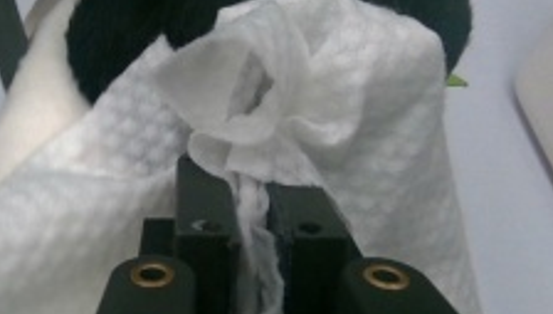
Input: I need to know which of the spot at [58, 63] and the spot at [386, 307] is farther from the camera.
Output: the spot at [58, 63]
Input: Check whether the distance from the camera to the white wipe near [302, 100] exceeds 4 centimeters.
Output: yes
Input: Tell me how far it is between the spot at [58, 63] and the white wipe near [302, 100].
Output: about 6.5 centimeters
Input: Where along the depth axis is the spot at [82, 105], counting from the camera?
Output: about 11.3 centimeters
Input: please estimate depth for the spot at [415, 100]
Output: about 10.3 centimeters
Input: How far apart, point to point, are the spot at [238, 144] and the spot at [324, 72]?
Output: about 1.9 centimeters
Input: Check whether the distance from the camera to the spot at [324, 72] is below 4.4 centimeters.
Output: no
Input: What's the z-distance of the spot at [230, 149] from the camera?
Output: about 9.7 centimeters
